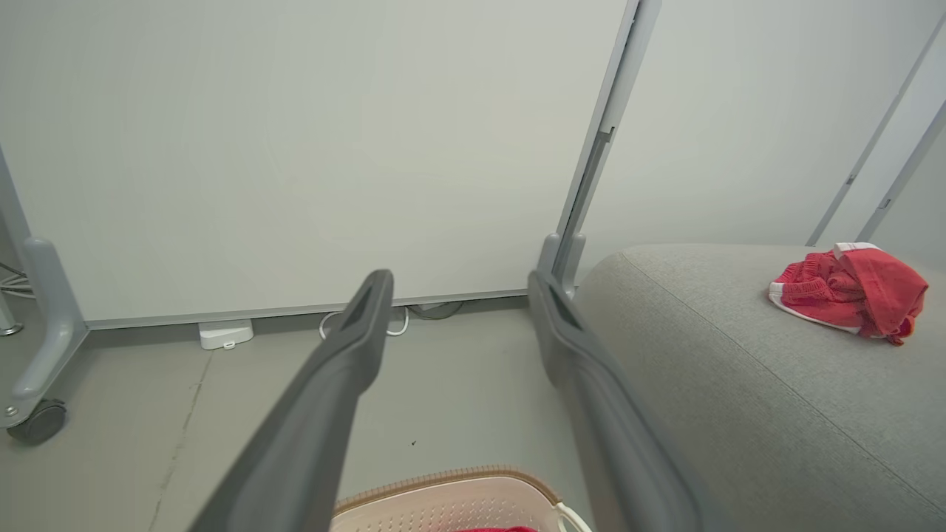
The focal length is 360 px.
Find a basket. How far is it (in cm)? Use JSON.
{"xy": [481, 497], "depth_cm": 42.7}
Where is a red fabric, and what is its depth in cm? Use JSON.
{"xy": [855, 289], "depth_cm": 41.0}
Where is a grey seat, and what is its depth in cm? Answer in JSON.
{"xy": [796, 405], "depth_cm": 34.9}
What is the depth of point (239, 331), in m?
0.717
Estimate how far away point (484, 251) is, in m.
0.827
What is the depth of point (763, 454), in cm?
35.4
